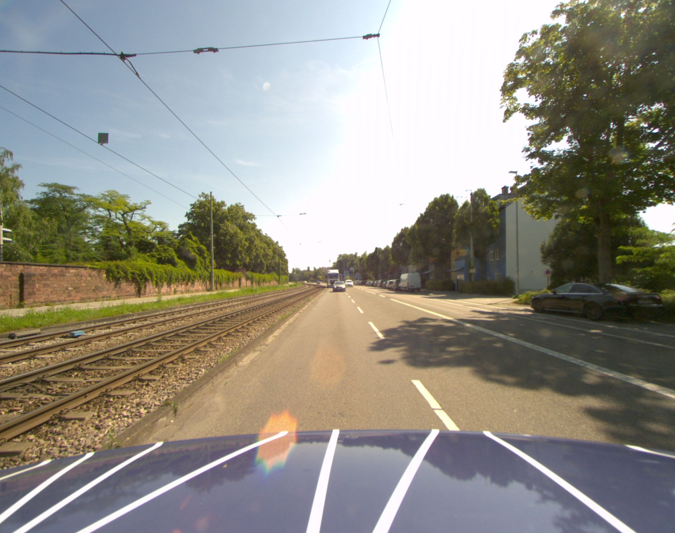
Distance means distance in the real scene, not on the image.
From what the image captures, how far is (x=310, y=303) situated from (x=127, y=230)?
35584 millimetres

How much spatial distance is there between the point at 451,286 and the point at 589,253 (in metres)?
18.9

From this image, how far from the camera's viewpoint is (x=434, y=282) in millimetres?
41684

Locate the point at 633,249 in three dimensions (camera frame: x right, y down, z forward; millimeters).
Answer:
(16575, -911, 16598)

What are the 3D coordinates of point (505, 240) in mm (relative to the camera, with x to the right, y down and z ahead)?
(17849, -2660, 31516)

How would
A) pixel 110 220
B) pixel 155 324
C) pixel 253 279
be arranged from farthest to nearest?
pixel 253 279, pixel 110 220, pixel 155 324

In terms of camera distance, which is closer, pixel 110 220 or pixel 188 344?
pixel 188 344

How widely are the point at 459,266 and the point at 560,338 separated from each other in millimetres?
30854

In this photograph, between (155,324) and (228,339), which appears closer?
(228,339)

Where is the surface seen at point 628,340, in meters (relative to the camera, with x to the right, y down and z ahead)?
(7.85, 2.00, 7.84)

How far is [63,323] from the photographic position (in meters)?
9.46

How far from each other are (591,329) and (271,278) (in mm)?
68740

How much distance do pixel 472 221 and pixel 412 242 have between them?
72.3 feet

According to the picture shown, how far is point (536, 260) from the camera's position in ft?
102

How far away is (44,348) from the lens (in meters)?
7.38

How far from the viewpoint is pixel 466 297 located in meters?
27.0

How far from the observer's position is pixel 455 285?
3791 cm

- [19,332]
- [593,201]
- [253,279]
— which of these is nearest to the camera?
[19,332]

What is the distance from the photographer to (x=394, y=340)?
7.77m

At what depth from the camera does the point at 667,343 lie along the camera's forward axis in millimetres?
7514

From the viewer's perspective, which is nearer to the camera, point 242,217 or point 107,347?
point 107,347

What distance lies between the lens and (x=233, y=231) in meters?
48.8

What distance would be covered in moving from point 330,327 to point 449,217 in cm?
3492
